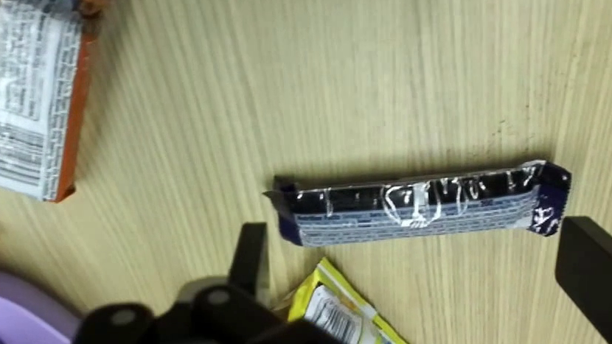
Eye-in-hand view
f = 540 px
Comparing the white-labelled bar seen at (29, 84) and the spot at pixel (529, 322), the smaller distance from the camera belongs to the white-labelled bar seen at (29, 84).
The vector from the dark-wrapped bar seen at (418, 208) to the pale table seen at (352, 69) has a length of 8 cm.
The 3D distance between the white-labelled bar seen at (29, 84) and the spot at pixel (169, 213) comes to 10 cm.
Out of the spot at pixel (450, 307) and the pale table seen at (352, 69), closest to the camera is the pale table seen at (352, 69).
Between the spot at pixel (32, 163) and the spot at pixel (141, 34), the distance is 8 cm.
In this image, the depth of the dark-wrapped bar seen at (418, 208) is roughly 28 cm.
